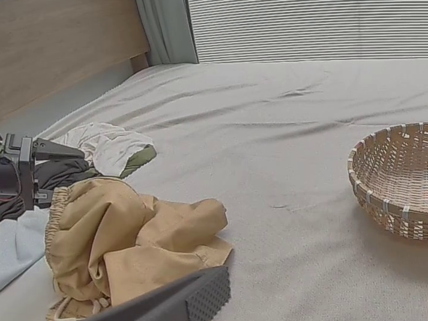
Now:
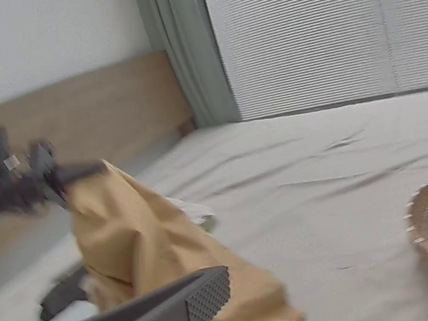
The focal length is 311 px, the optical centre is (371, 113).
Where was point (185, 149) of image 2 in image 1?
[135, 82]
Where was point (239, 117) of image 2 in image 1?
[196, 59]
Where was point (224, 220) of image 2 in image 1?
[163, 151]
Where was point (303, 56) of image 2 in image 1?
[271, 7]
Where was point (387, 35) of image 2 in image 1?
[358, 0]
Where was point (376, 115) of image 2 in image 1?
[335, 75]
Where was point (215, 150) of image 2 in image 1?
[166, 88]
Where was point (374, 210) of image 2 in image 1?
[318, 157]
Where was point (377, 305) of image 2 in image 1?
[307, 244]
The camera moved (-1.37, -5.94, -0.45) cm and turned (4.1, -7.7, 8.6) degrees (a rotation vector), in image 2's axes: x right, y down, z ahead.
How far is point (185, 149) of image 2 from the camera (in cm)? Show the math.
Same point in image 1: (135, 82)
Lens distortion: too large to triangulate
Depth by eye ≈ 132.0 cm
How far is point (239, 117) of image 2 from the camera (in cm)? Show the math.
Same point in image 1: (196, 59)
Lens distortion: too large to triangulate
Depth by eye ≈ 159.2 cm
